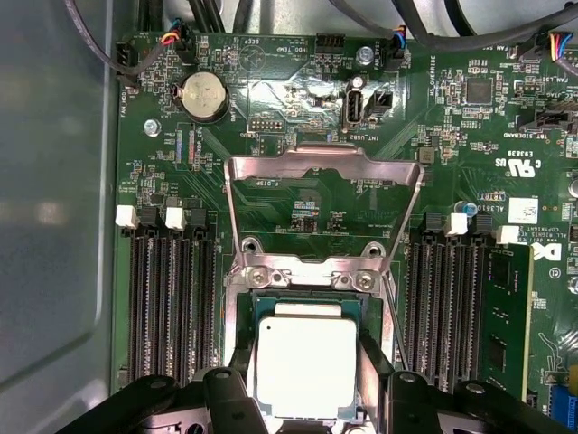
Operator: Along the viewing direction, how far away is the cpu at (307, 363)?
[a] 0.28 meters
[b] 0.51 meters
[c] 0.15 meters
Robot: [c] 0.15 meters
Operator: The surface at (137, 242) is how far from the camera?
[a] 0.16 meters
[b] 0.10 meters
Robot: [a] 0.16 meters
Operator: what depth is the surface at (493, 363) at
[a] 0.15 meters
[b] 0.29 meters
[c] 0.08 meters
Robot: [a] 0.15 meters
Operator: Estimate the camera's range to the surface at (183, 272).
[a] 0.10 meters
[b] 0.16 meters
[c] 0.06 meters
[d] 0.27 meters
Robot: [b] 0.16 meters
